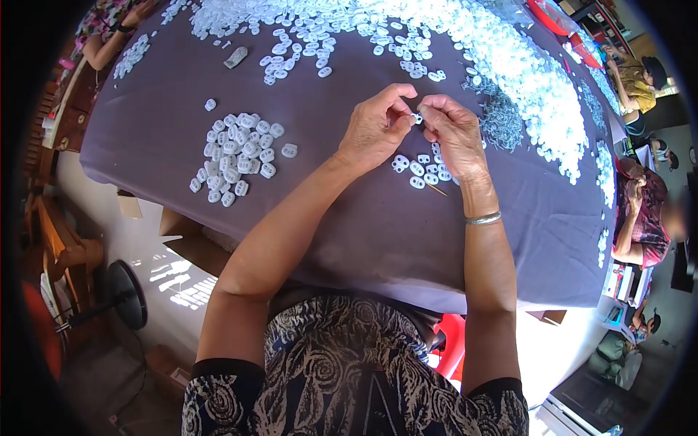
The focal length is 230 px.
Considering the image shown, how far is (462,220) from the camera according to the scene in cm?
32.1

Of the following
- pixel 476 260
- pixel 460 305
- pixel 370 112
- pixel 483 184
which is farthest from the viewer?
pixel 460 305

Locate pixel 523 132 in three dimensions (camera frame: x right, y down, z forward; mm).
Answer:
(321, -177, 328)

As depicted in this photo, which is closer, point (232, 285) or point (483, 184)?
point (232, 285)

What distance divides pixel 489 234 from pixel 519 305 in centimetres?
24.9

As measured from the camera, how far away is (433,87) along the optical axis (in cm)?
30.9

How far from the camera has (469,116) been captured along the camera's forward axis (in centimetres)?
24.2

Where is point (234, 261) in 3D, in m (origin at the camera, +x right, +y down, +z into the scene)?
(-0.155, 0.048, 0.243)

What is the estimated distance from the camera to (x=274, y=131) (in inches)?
11.17

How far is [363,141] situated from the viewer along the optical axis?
23.9 centimetres

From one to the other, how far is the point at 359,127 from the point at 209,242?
2.449ft

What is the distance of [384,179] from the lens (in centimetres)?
30.6

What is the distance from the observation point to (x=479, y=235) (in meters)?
0.28

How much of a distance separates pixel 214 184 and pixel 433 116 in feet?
1.04

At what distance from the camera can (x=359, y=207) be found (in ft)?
0.99

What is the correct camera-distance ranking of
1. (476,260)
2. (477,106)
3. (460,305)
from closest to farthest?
(476,260)
(477,106)
(460,305)

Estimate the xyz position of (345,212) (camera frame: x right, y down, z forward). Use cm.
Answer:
(-2.0, -1.3, 30.1)

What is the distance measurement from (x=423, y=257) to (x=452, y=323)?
0.695ft

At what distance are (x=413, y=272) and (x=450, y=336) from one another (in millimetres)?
210

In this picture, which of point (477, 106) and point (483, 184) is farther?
point (477, 106)

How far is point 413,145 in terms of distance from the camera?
0.31 meters

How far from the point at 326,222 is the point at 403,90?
0.20 m
